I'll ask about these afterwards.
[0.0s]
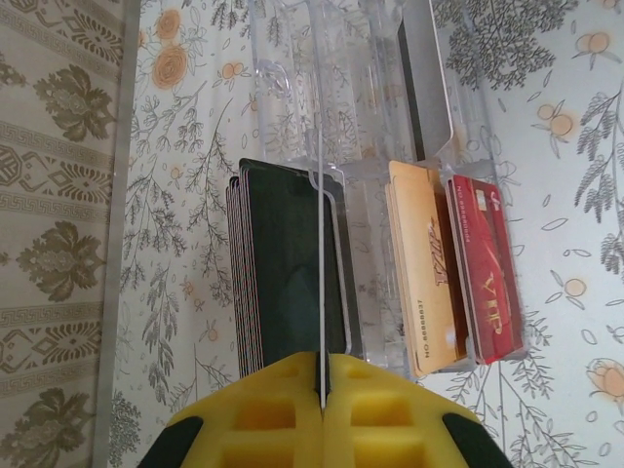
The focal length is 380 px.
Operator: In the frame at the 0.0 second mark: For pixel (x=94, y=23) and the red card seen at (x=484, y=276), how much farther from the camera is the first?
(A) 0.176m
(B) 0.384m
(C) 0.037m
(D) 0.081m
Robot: A
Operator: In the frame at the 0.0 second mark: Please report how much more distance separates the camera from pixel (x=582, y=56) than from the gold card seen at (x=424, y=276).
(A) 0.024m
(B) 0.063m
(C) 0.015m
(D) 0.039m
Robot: D
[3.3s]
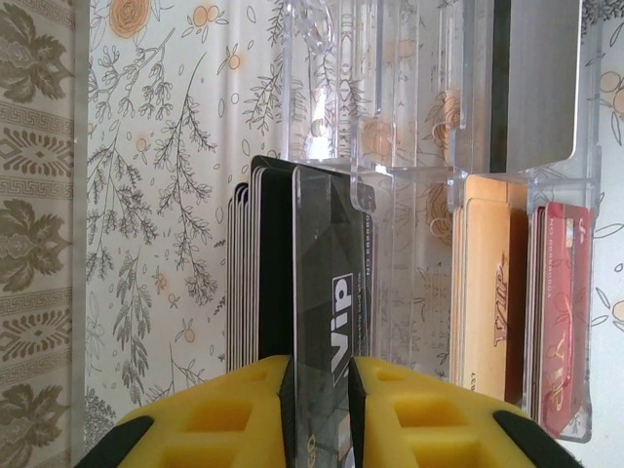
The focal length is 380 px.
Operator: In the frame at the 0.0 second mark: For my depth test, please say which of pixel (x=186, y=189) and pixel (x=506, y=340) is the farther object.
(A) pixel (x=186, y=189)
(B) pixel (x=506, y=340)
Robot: A
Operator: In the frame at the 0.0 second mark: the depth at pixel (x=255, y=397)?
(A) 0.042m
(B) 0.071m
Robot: B
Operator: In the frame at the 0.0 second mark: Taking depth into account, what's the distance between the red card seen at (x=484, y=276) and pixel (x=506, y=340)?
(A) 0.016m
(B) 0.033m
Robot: B
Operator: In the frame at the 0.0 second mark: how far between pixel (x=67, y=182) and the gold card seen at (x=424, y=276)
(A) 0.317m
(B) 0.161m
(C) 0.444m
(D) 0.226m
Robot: A
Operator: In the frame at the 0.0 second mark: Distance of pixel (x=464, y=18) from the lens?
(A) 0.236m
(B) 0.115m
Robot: A
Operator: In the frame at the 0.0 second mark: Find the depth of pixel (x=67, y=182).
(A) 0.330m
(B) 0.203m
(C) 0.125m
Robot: A
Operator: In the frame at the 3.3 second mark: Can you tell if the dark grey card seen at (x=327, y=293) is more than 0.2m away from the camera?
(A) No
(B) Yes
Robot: A
